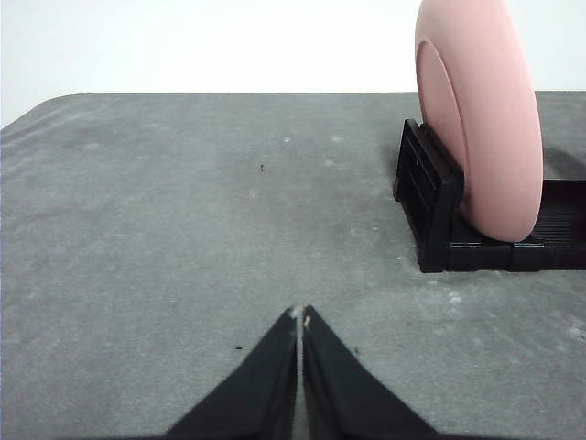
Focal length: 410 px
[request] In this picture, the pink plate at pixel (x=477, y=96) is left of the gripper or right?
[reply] Right for the pink plate at pixel (x=477, y=96).
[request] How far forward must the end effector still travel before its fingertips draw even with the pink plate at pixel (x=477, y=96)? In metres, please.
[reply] 0.136 metres forward.
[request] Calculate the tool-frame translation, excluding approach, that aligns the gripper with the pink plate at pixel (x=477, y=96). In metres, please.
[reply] Move 0.097 metres right and 0.054 metres up.
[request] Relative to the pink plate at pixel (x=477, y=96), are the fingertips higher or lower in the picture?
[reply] In the picture, the fingertips appear lower than the pink plate at pixel (x=477, y=96).
